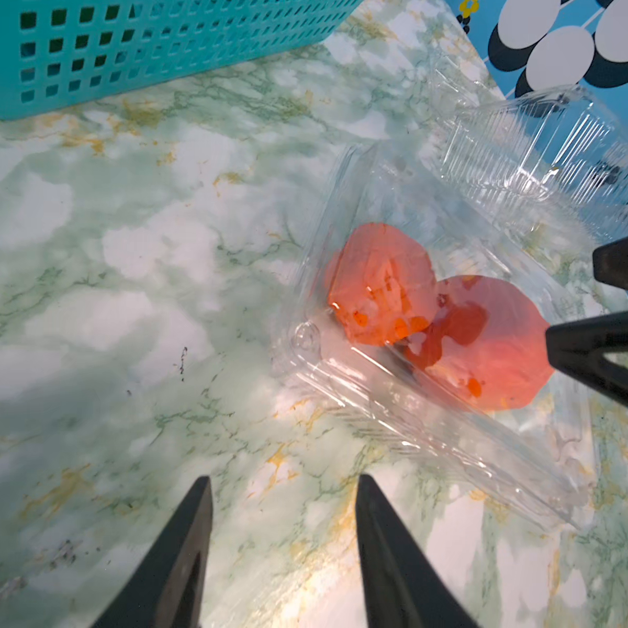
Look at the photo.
closer object to fingertips the container at pixel column 520, row 452 vs the teal basket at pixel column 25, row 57 = The teal basket.
